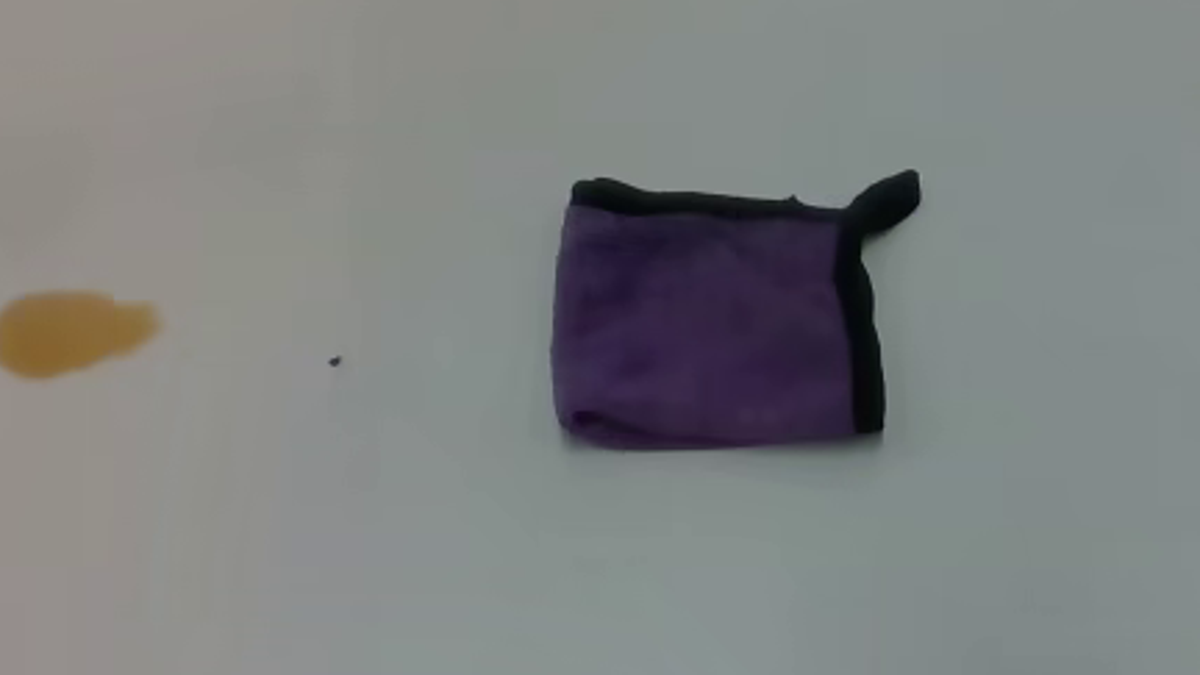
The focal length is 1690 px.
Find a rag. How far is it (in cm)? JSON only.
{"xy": [718, 320], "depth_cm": 58.9}
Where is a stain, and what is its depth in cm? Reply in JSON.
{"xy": [68, 337], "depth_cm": 59.3}
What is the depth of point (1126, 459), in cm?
57.8
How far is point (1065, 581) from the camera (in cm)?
55.0
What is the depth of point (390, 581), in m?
0.543
